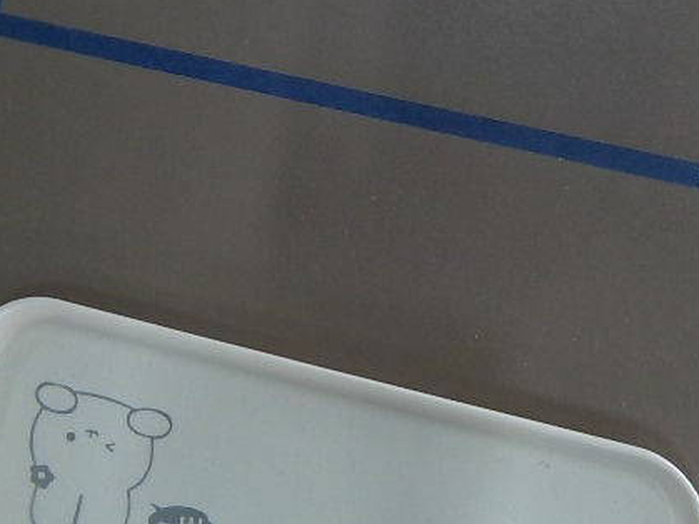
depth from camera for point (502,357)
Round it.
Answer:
0.31 meters
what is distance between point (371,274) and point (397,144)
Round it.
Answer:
0.06 meters
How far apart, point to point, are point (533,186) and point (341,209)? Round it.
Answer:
0.08 meters
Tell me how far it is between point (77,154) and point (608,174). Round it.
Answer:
0.22 meters
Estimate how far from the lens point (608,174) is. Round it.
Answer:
0.31 meters
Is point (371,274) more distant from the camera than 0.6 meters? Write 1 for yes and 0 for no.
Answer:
0
